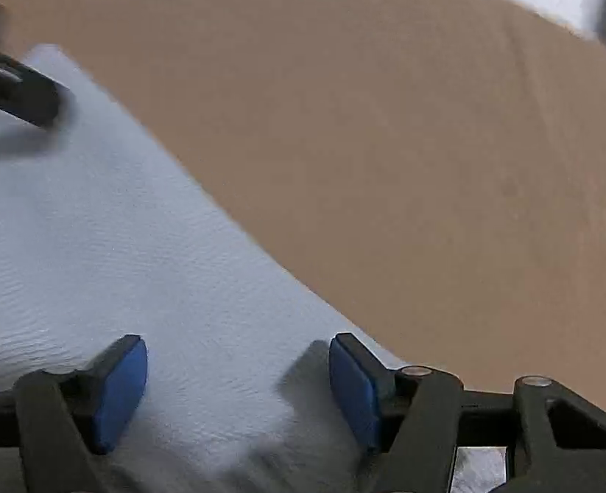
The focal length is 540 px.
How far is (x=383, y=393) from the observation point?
101mm

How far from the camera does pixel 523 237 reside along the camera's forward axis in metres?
0.250

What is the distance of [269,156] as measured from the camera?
260 mm

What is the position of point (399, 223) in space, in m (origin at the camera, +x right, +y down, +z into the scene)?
(0.043, -0.010, 0.243)

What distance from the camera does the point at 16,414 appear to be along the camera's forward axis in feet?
0.261

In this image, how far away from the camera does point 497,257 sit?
239mm

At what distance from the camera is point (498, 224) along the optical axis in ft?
0.833

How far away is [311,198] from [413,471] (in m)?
0.184

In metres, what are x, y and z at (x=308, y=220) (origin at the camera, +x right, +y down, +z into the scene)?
(0.003, -0.011, 0.236)

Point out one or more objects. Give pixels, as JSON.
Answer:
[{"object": "light grey folded garment", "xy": [12, 252]}]

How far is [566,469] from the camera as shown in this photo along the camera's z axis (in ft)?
0.211

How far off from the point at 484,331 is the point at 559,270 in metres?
0.059

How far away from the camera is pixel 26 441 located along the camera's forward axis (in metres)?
0.069
